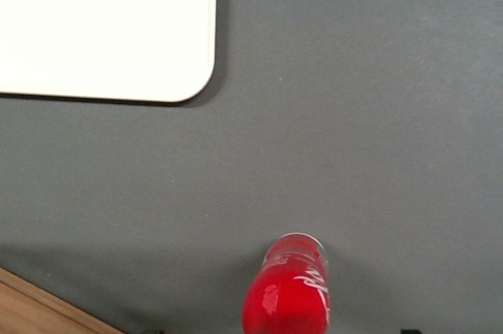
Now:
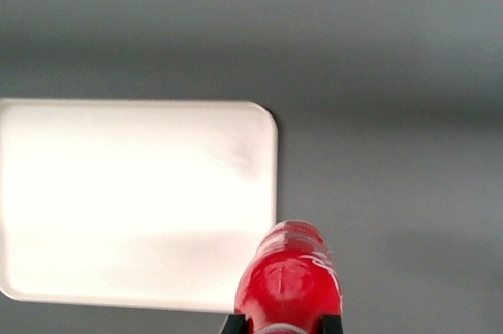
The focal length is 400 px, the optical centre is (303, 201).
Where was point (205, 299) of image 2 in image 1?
[108, 77]
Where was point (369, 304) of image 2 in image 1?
[376, 91]
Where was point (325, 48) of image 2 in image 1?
out of view
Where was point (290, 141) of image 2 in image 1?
out of view
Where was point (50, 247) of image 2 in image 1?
out of view
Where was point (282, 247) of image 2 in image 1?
moved
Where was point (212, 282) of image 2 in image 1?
[120, 48]
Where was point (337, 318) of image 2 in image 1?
on the gripper
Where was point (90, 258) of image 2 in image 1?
out of view
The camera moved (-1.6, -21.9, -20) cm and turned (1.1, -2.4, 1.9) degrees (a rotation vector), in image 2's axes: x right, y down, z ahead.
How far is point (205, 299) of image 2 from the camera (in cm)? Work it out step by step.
Match in image 1: (108, 77)
Lens distortion: small
With the camera's turn undone = (108, 77) rotated by (-1.1, 2.4, -1.9) degrees = (126, 94)
Disparity in y = 94 − 299 = -205 px
Pixels from centre = 94 − 201 = -107 px
Depth = (focal length × move down − pixels from centre × move ahead) / disparity = (400 × (-21.9) − (-107) × (-20)) / (-205) = (-8760 − 2140) / (-205) = -10900 / (-205) = 53.2 cm
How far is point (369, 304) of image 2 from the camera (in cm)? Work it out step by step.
Match in image 1: (376, 91)
Lens distortion: small
With the camera's turn undone = (376, 91) rotated by (-1.1, 2.4, -1.9) degrees = (389, 96)
Disparity in y = 96 − 304 = -208 px
Pixels from centre = 96 − 201 = -105 px
Depth = (focal length × move down − pixels from centre × move ahead) / disparity = (400 × (-21.9) − (-105) × (-20)) / (-208) = (-8760 − 2100) / (-208) = -10860 / (-208) = 52.2 cm
